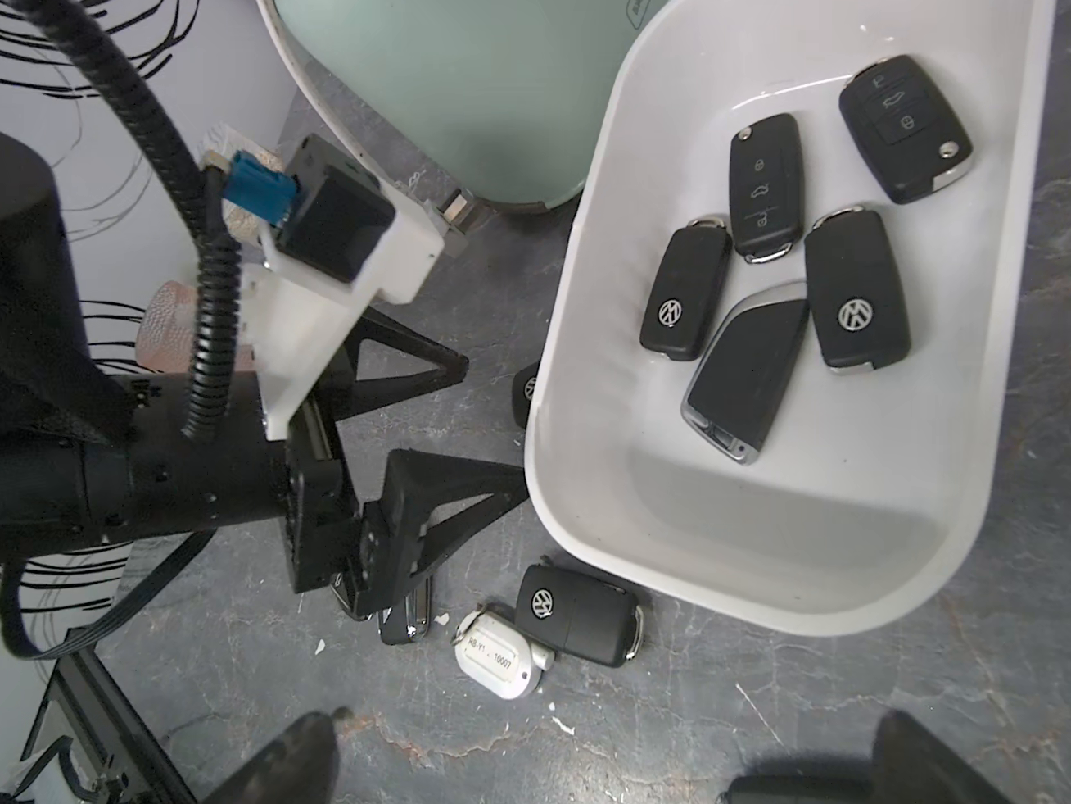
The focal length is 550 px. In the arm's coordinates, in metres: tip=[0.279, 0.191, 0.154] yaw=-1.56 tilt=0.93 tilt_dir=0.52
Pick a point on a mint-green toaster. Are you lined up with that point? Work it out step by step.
Mint-green toaster: at (465, 48)
Going straight down, the gripper lands at: (819, 657)
Error right in the picture: about -0.100 m
Error up in the picture: about 0.240 m
Picture right, in the arm's axes = (cos(yaw), sin(yaw)) = (cos(-1.56), sin(-1.56)) = (0.011, -1.000)
Picture up, in the arm's axes = (-sin(yaw), cos(yaw)) = (1.000, 0.011)
Move = error right * picture right + error up * picture up = -0.100 * (0.011, -1.000) + 0.240 * (1.000, 0.011) = (0.239, 0.103) m
New position = tip + move = (0.279, 0.191) + (0.239, 0.103) = (0.518, 0.294) m
Length of the move = sqrt(0.239^2 + 0.103^2) = 0.260 m
Lined up (within 0.02 m)? 0.260 >= 0.02, so no
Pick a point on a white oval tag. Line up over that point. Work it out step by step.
White oval tag: at (500, 665)
Going straight down, the gripper lands at: (819, 657)
Error right in the picture: about -0.150 m
Error up in the picture: about -0.009 m
Picture right, in the arm's axes = (cos(yaw), sin(yaw)) = (cos(-1.56), sin(-1.56)) = (0.011, -1.000)
Picture up, in the arm's axes = (-sin(yaw), cos(yaw)) = (1.000, 0.011)
Move = error right * picture right + error up * picture up = -0.150 * (0.011, -1.000) + (-0.009) * (1.000, 0.011) = (-0.011, 0.150) m
New position = tip + move = (0.279, 0.191) + (-0.011, 0.150) = (0.268, 0.341) m
Length of the move = sqrt((-0.011)^2 + 0.150^2) = 0.150 m
Lined up to begin with (within 0.02 m)? 0.150 >= 0.02, so no
